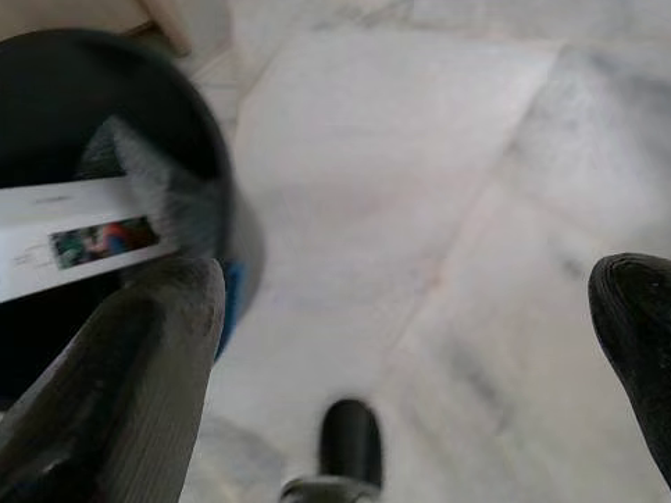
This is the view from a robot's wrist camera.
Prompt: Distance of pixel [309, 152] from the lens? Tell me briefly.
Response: It's about 67.7 cm away.

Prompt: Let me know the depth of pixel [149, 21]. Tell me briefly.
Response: It's about 62.3 cm away.

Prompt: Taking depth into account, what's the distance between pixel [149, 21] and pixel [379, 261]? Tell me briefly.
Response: I'd say 38.0 cm.

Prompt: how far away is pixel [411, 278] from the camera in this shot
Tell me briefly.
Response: It's about 64.3 cm away.

